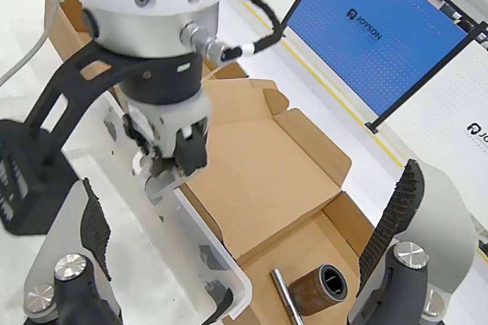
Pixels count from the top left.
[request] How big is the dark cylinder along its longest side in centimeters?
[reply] 7.5
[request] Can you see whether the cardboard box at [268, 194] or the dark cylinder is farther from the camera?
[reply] cardboard box
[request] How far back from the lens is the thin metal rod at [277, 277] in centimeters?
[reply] 43.1
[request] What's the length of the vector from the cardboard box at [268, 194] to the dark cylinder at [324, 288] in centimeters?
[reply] 14.9
